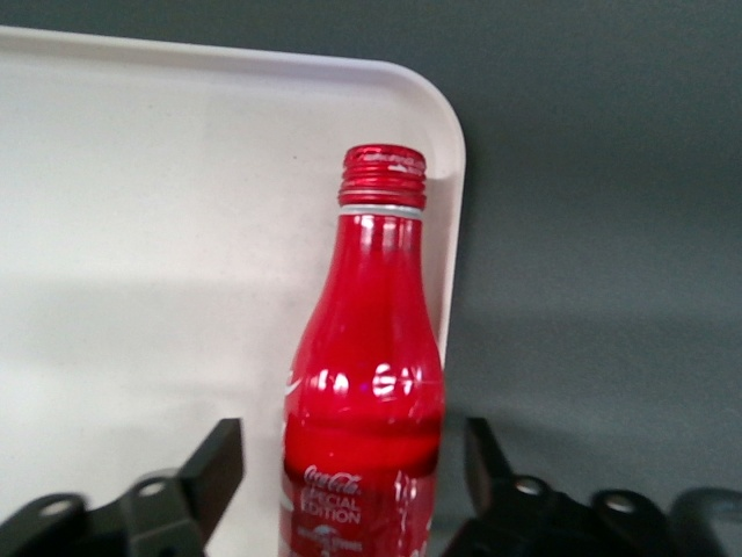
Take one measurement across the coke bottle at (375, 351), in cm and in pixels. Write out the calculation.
Actual size ≈ 4.7 cm
Opposite edges: (298, 348), (439, 354)
Size in the image = √((439 − 298)² + (354 − 348)²) = 141 px
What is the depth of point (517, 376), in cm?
17.8
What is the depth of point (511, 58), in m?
0.175
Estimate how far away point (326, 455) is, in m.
0.135
